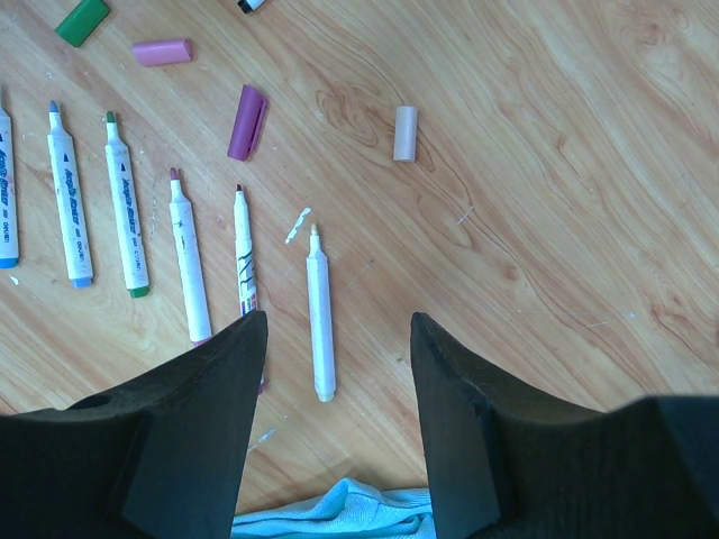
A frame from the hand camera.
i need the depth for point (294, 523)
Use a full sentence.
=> The depth of point (294, 523) is 273mm.
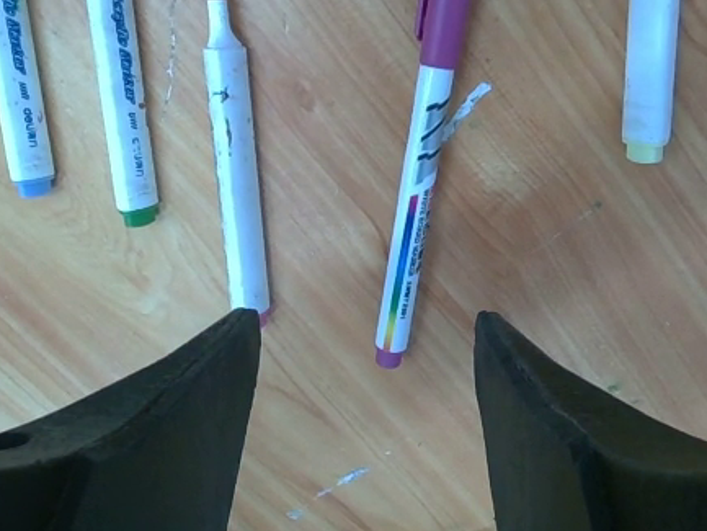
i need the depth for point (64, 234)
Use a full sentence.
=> The depth of point (64, 234) is 227mm.
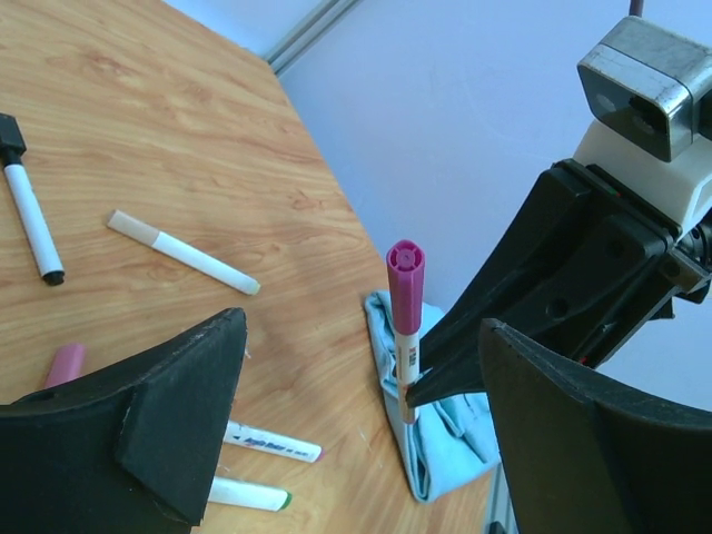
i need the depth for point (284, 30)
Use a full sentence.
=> The depth of point (284, 30) is 711mm.
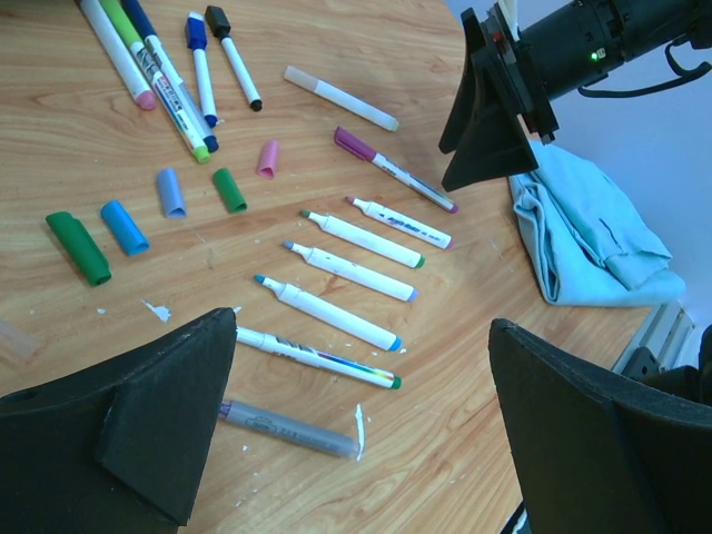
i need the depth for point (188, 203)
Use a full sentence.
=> The depth of point (188, 203) is 278mm.
